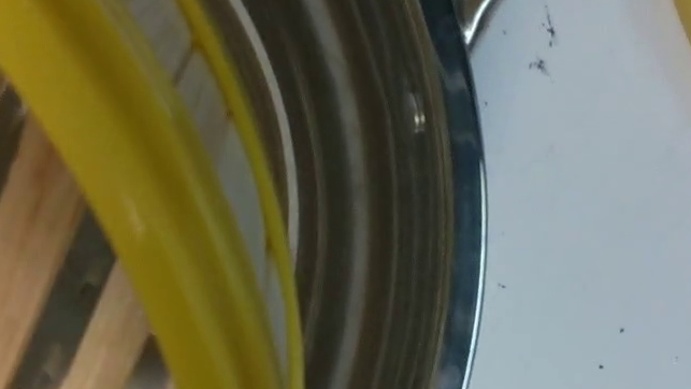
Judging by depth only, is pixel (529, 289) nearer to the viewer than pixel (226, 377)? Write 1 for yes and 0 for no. 0
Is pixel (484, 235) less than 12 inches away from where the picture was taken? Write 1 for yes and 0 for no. 1
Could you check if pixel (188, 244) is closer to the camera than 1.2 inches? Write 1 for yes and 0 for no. 0
